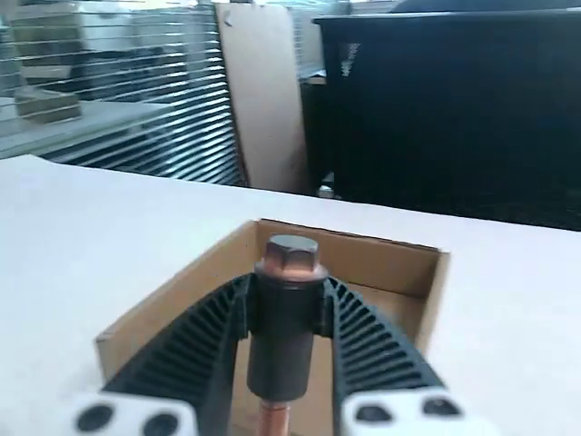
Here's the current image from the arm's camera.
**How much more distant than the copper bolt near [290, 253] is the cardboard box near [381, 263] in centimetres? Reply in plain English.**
About 18.0 centimeters further away.

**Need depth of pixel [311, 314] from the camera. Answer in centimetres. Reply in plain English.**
It's roughly 12.3 centimeters from the lens.

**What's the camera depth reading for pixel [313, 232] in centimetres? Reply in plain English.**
The depth is 31.5 centimeters.

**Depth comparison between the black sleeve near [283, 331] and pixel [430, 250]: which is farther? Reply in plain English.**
Pixel [430, 250] lies farther out.

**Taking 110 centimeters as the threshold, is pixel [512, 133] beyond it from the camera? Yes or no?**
no

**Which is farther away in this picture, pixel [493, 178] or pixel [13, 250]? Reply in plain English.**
Pixel [493, 178] lies farther out.

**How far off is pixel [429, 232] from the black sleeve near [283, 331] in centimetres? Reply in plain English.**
Just about 30.5 centimeters.

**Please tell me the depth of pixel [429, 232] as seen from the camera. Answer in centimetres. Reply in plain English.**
It's roughly 39.6 centimeters from the lens.

